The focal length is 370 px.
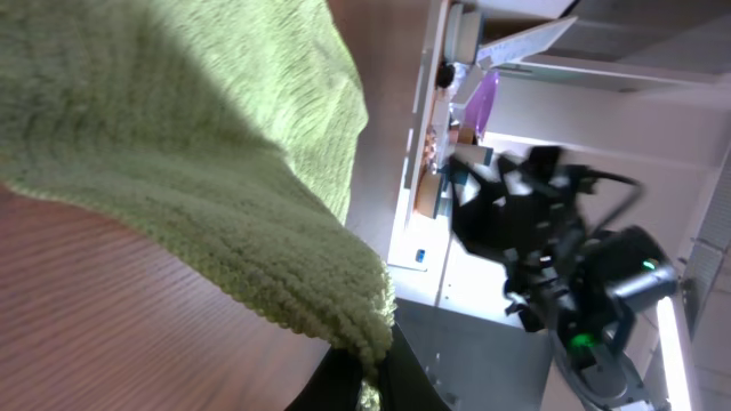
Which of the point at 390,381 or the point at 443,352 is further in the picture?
the point at 443,352

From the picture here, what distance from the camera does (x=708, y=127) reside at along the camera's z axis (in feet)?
9.119

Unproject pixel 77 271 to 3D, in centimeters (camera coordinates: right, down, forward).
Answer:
(-10.2, 2.3, 12.8)

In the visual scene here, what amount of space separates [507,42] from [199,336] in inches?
57.75

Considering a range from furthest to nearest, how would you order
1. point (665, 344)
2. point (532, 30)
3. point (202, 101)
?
point (665, 344), point (532, 30), point (202, 101)

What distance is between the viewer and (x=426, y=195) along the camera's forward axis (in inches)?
50.79

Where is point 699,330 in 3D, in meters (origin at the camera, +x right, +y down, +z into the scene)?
(2.517, 0.945, 2.791)

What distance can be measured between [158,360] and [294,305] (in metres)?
0.135

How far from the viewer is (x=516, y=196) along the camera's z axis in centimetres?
31.1

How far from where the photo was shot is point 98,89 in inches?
4.94

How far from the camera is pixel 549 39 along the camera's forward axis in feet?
4.996

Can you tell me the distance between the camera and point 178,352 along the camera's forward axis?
194 millimetres

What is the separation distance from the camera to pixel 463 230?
343 mm

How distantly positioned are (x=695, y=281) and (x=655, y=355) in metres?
0.784

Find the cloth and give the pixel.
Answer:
[206, 160]

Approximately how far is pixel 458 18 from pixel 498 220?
3.505 feet

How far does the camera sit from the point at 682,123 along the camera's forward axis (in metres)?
2.821

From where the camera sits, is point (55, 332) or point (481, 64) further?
point (481, 64)
